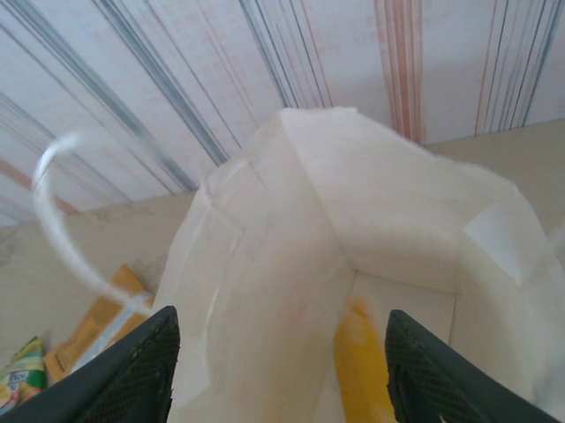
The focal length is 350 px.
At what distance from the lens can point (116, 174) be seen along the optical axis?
56.5 cm

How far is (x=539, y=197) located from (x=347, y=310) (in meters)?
0.255

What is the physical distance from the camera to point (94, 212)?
652mm

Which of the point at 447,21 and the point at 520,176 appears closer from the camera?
the point at 447,21

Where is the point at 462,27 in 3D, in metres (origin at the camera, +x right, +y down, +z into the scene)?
(0.180, -0.180, 0.341)

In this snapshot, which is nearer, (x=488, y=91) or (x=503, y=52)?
(x=503, y=52)

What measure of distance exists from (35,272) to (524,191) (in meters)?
0.772

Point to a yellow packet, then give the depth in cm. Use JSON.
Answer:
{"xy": [361, 371], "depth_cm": 34.8}

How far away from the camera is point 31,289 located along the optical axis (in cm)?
60.2

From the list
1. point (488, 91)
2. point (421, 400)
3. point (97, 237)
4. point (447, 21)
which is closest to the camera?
point (421, 400)

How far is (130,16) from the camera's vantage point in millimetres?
345

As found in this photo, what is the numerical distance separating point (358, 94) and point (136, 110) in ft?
0.927

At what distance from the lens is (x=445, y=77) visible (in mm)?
390

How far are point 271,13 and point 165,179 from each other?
32.7 centimetres

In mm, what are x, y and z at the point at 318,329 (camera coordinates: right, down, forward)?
(39, 122, 353)

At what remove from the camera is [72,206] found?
0.655m

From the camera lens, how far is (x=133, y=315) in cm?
46.5

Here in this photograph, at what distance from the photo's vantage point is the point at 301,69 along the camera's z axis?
0.389 metres
